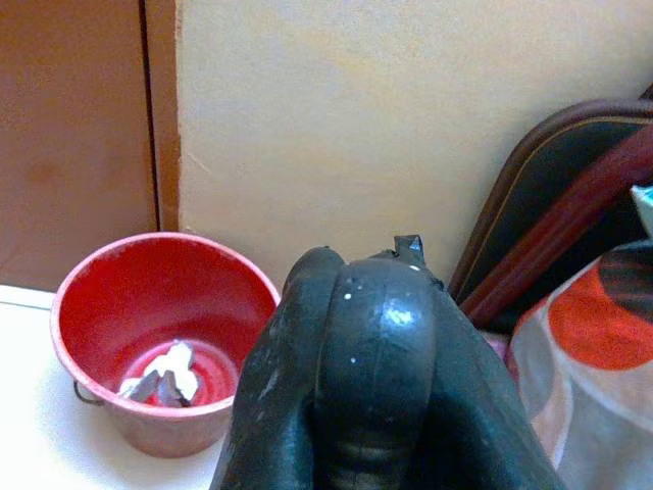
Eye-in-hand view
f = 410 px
Can you tell how far the spot at x=475, y=149 is from the camera?
(A) 258 mm (B) 536 mm (C) 124 mm
Answer:
B
Can you tell how far the spot at x=609, y=222 is from the camera?
(A) 429 mm (B) 910 mm
Answer:
A
Can you tell how far the spot at x=302, y=36 is from the camera?
(A) 2028 mm (B) 447 mm (C) 210 mm (D) 953 mm
Answer:
B
Can you tell how far the spot at x=187, y=167 is from the camera?
(A) 2404 mm (B) 4855 mm (C) 1191 mm (D) 590 mm
Answer:
D
Can you tell how far the spot at x=187, y=96 is from the camera?
(A) 948 mm (B) 509 mm (C) 1765 mm (D) 274 mm
Answer:
B
Can you tell how far the spot at x=106, y=203 is from the camera?
(A) 651 mm (B) 342 mm
Answer:
A
Can you tell how far the spot at x=570, y=111 is from the camera?
(A) 451 mm (B) 952 mm
Answer:
A
If you stretched a string from the spot at x=187, y=96 straight to the spot at x=106, y=203, how long would it be?
(A) 168 mm (B) 255 mm
Answer:
B
